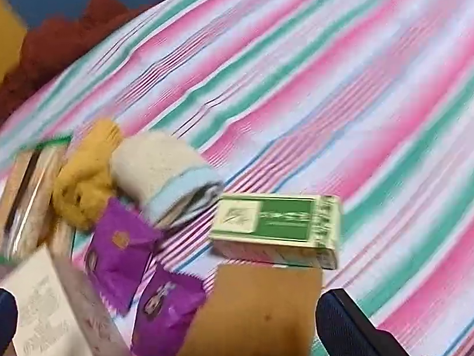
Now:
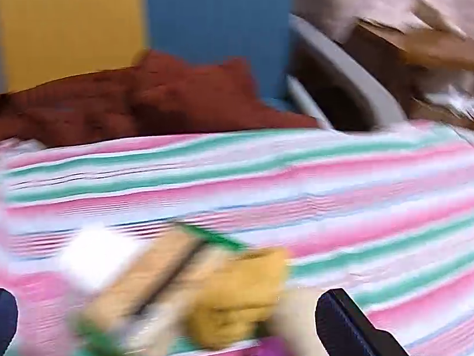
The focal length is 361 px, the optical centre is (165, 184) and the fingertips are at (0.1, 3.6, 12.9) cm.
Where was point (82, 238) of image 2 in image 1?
out of view
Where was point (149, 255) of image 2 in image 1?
[9, 182]
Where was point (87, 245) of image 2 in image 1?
out of view
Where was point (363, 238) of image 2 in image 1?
[212, 68]
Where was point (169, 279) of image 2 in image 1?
[22, 189]
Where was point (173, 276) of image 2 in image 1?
[25, 185]
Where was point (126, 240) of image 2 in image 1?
[1, 183]
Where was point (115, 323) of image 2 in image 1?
[0, 244]
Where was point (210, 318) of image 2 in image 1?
[66, 202]
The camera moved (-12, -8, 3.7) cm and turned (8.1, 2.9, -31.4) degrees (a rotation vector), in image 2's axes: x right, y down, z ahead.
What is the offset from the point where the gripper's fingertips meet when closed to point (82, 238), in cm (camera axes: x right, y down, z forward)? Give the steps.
Match in image 1: out of view, so can't triangulate
Estimated depth ~ 27.7 cm
Right of the camera = (x - centre x) * depth / focal length = (82 - 165) * 27.7 / 361 = -6.4 cm
Down from the camera = (y - centre y) * depth / focal length = (238 - 184) * 27.7 / 361 = 4.1 cm
From the fingertips = (right, down, depth) - fingertips = (-6.4, 4.1, 27.7) - (0.1, 3.6, 12.9) = (-6.5, 0.5, 14.8) cm
Between the fingers? no
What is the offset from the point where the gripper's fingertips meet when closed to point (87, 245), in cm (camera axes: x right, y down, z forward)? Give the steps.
Match in image 1: out of view, so can't triangulate
Estimated depth ~ 27.1 cm
Right of the camera ~ -6.0 cm
Down from the camera ~ 4.7 cm
From the fingertips = (right, down, depth) - fingertips = (-6.0, 4.7, 27.1) - (0.1, 3.6, 12.9) = (-6.1, 1.1, 14.2) cm
Between the fingers? no
